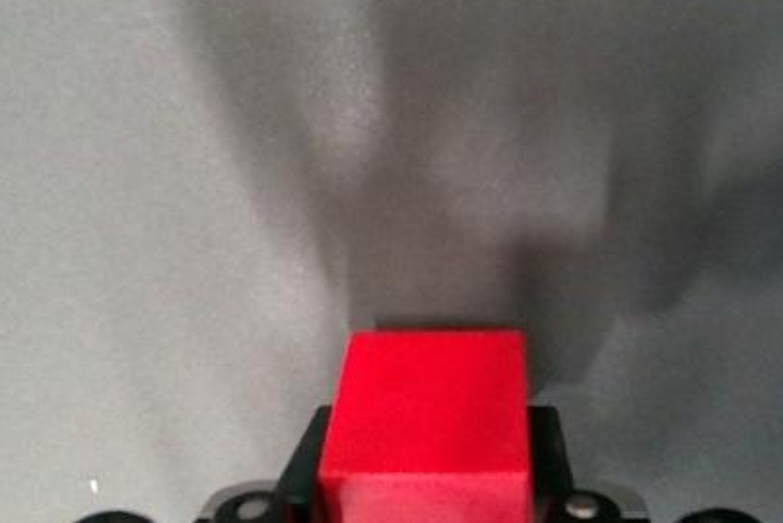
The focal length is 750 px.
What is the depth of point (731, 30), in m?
0.125
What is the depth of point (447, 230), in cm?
14.9
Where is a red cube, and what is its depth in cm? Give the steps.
Position in the image: (422, 473)
Edge pixels: (321, 461), (529, 461)
Apparent size = 529 − 321 = 208 px
True size ≈ 3.5 cm
Depth = focal length × true size / apparent size = 750 × 3.5 / 208 = 12.6 cm
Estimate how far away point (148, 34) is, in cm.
13.0
